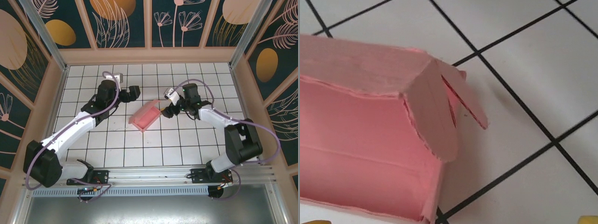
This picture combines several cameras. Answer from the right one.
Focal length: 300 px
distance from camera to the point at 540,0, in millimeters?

About 291 millimeters.

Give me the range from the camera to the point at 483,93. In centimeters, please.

That's 24.4 centimeters.

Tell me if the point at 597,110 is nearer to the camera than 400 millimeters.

yes

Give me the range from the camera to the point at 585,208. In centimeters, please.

20.1 centimeters or so.

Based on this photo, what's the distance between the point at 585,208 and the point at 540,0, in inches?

7.7 inches or so.

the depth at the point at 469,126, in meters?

The point at 469,126 sits about 0.230 meters away.

